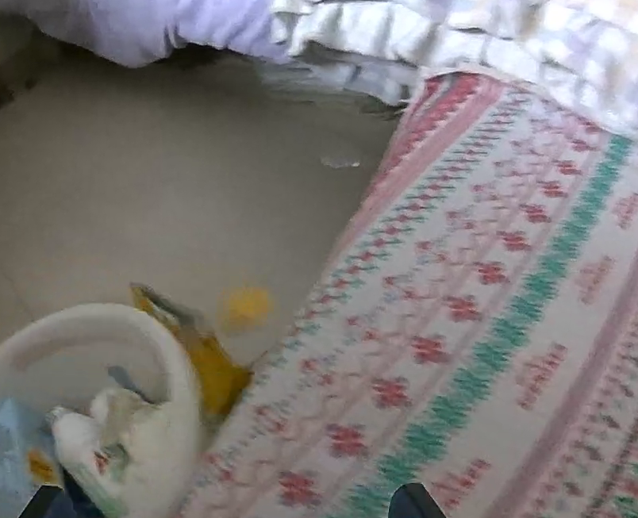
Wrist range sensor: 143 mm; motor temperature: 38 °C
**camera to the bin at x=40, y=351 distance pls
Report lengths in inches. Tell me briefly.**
10.7 inches from the camera.

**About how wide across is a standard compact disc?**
About 12 centimetres

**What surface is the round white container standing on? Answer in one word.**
Floor

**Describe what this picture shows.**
A white bin with rubbish in it stands on a pale floor next to a yellow wrapper, with a red, green and white patterned cloth on the right and frilled fabric along the top.

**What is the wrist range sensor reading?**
The wrist range sensor reads 143 mm.

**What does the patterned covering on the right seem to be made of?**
Woven fabric

